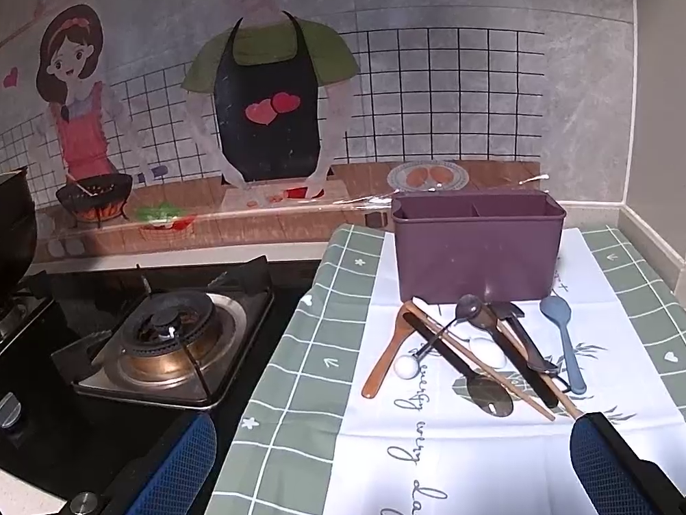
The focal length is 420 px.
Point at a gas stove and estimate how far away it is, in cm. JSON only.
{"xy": [64, 386], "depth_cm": 37.1}
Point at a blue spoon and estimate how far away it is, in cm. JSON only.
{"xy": [551, 305], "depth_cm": 45.5}
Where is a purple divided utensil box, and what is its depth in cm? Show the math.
Location: (490, 244)
Endpoints: (395, 249), (558, 243)
Size in pixels = sqrt((558 - 395)**2 + (249 - 243)**2) = 163 px
Actual size ~ 18.0 cm
Depth = focal length * actual size / size in pixels = 420 * 18.0 / 163 = 46.4 cm
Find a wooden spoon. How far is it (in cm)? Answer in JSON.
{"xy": [402, 331], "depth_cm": 44.0}
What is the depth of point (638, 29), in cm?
44.4
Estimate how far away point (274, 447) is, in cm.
29.5
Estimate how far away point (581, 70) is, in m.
0.497
